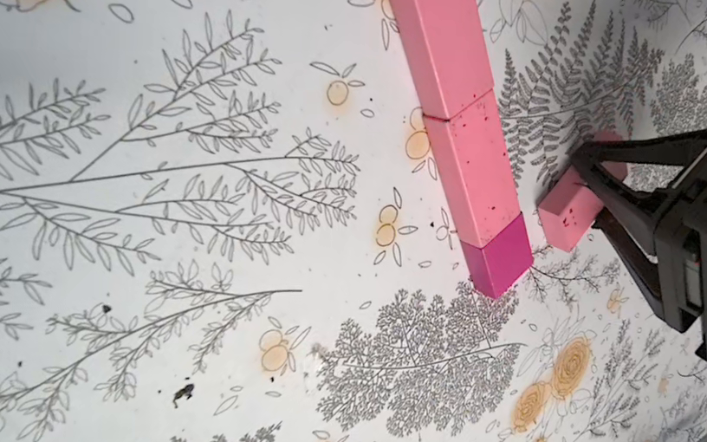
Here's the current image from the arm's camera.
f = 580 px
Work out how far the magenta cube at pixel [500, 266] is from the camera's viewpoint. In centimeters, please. ~26.2 centimeters.
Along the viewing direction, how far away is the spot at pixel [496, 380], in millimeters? ~310 millimeters.
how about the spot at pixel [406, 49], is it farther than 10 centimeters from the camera Yes.
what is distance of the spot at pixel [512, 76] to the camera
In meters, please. ~0.257 meters.
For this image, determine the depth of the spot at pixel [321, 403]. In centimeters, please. ~24.3 centimeters.
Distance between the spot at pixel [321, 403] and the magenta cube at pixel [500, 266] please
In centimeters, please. ~9.6 centimeters.
